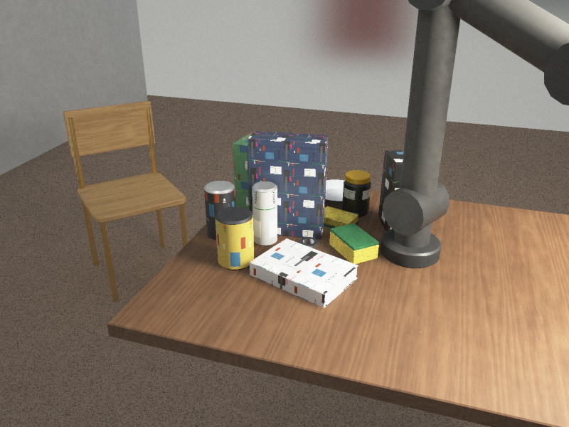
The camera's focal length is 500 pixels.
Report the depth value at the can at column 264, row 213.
Roughly 105.7cm.
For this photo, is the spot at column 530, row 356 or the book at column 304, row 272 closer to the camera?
The spot at column 530, row 356.
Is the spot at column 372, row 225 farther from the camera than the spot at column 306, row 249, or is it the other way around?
The spot at column 372, row 225.
